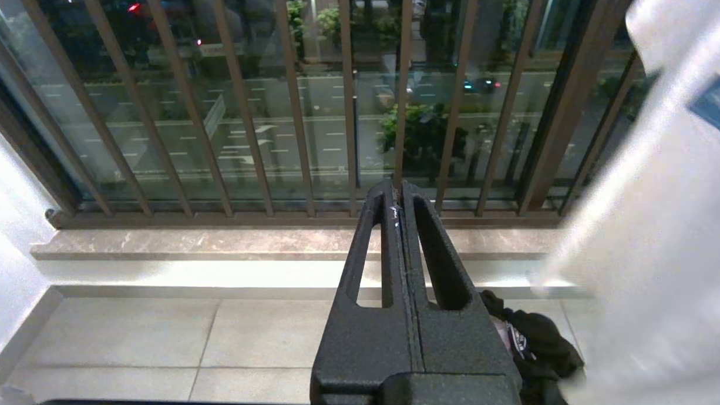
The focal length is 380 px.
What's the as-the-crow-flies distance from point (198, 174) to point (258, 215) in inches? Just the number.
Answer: 7.9
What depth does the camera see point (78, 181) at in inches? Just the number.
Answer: 46.1
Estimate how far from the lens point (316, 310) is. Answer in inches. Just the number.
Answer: 50.1
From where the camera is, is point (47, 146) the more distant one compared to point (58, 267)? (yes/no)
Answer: no
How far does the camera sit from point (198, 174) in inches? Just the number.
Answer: 42.9
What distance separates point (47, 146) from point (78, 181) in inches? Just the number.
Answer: 5.5
